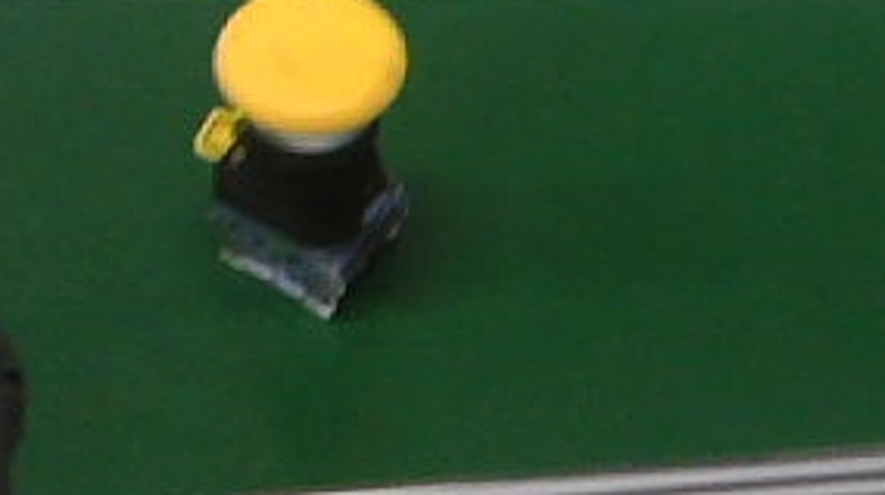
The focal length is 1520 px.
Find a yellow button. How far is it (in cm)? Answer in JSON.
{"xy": [310, 57], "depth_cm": 29.8}
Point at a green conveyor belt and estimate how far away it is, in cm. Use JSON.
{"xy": [746, 219], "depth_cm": 38.1}
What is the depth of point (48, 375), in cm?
33.4
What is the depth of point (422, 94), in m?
0.394
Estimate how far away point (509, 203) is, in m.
0.376
